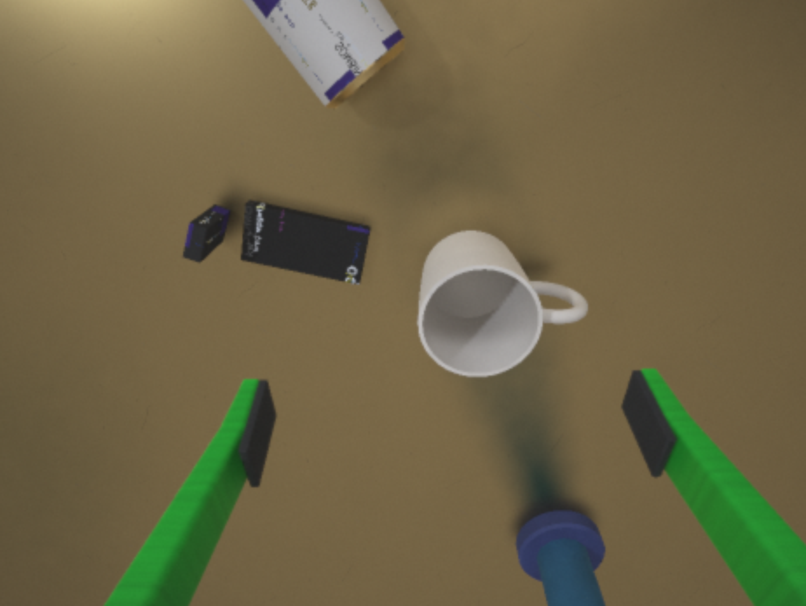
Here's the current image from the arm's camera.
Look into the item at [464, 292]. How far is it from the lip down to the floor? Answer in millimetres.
84 mm

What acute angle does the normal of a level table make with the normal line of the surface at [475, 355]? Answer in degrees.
88°

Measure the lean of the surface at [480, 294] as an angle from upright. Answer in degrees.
90°

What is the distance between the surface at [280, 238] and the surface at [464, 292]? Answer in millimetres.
154 mm

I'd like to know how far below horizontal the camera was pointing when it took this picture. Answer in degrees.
66°

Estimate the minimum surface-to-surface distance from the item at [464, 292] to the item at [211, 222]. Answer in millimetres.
156 mm

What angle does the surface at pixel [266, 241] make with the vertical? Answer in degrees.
90°

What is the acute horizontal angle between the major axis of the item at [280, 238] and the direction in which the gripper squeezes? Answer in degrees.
14°

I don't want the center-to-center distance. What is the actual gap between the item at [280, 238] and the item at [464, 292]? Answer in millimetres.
47 mm

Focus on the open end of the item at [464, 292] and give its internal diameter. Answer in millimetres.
78 mm

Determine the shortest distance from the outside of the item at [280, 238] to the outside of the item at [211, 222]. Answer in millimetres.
14 mm

